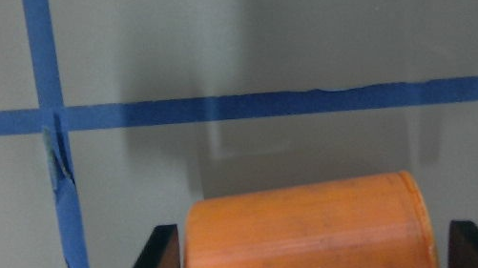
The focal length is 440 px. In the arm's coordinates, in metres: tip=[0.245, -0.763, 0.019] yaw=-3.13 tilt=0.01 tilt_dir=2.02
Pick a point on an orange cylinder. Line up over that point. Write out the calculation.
Orange cylinder: pixel (311, 245)
Going straight down, the gripper lands at: (309, 232)
Offset right in the picture: about -0.001 m
Offset up in the picture: about 0.004 m
Picture right, in the arm's axes = (cos(yaw), sin(yaw)) = (cos(-3.13), sin(-3.13)) = (-1.000, -0.012)
Picture up, in the arm's axes = (-sin(yaw), cos(yaw)) = (0.012, -1.000)
Move = offset right * picture right + offset up * picture up = -0.001 * (-1.000, -0.012) + 0.004 * (0.012, -1.000) = (0.001, -0.004) m
Goal = tip + move = (0.245, -0.763) + (0.001, -0.004) = (0.246, -0.767) m
Distance to move = sqrt(0.001^2 + (-0.004)^2) = 0.004 m
Lined up before the move (within 0.02 m)? 0.004 < 0.02, so yes
